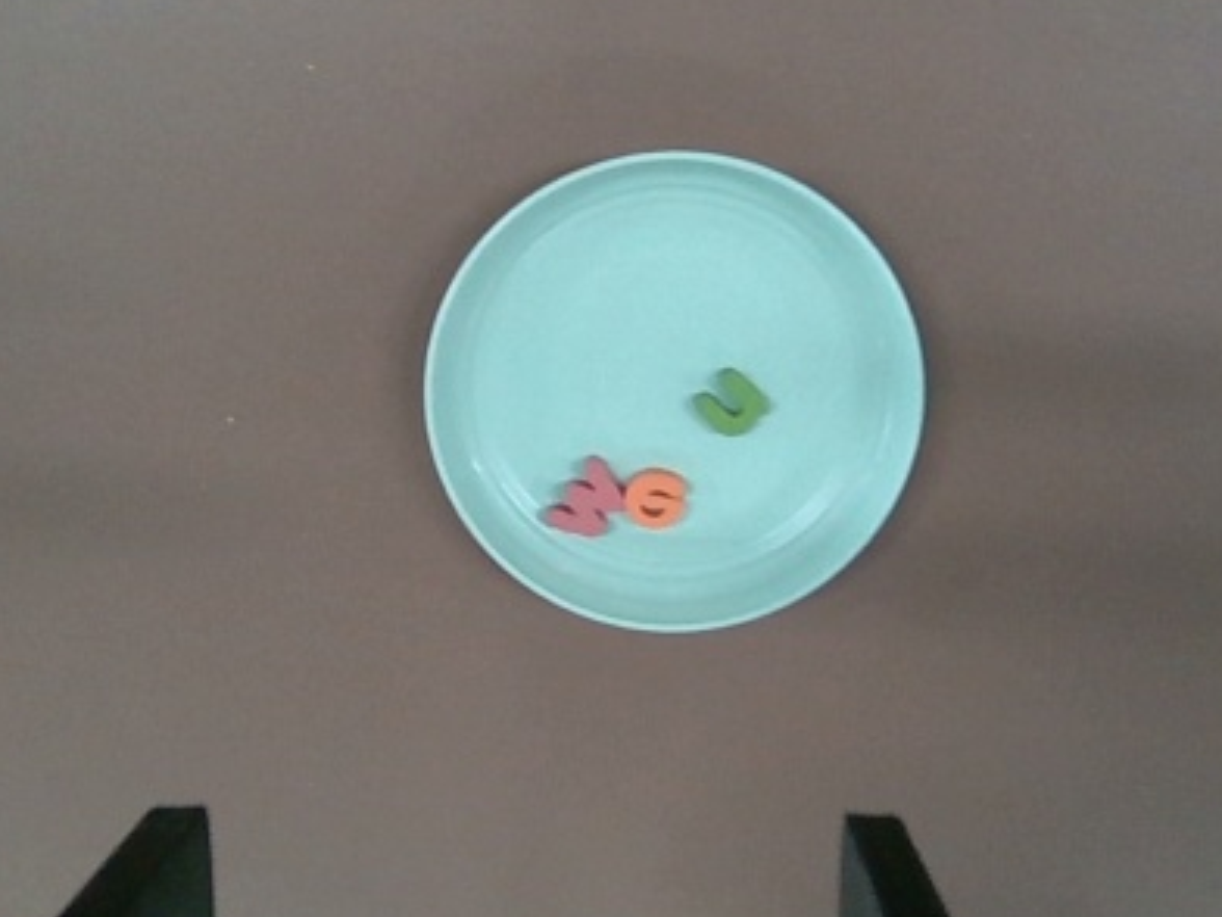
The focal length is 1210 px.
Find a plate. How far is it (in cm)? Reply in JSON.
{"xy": [646, 276], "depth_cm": 48.5}
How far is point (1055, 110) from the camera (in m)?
0.47
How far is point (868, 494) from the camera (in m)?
0.49
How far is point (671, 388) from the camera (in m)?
0.50
